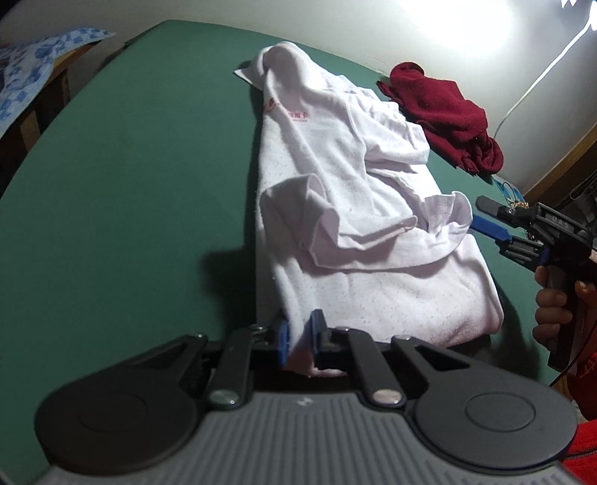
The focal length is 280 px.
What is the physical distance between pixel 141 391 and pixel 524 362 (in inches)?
16.02

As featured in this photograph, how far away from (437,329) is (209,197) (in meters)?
0.20

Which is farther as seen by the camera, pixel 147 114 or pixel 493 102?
pixel 493 102

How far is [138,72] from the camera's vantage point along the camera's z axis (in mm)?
272

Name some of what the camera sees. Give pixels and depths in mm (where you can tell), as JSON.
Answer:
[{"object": "red garment", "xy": [444, 116], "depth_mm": 452}, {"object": "white shirt", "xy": [358, 209]}, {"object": "green table", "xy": [131, 194], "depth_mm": 185}]

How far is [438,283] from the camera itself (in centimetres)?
19.3

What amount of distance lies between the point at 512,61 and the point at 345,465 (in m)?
1.06

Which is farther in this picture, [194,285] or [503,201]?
[503,201]

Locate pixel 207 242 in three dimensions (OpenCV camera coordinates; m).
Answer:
(-0.072, -0.004, 0.192)

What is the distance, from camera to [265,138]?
26.0 cm

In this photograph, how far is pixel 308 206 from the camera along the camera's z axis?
0.484 feet

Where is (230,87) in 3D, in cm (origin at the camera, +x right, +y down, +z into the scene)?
(-10.2, -21.4, 31.7)

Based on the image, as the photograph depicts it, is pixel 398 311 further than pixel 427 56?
No

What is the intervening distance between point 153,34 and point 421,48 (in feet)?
2.16

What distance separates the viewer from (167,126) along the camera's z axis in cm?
23.8

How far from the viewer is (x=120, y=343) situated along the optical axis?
0.432 feet

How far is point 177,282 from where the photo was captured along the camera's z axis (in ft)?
0.55

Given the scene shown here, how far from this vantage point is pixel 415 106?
491 millimetres
